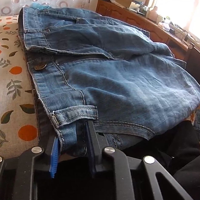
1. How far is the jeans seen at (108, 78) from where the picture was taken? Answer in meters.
Looks like 0.172 m.
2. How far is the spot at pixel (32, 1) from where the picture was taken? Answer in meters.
Looks like 1.330 m.
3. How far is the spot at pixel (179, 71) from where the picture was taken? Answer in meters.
Looks like 0.320 m.
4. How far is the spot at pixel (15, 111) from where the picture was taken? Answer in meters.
Looks like 0.127 m.
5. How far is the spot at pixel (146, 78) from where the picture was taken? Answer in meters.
Looks like 0.237 m.
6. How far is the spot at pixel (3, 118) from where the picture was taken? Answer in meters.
Looks like 0.115 m.
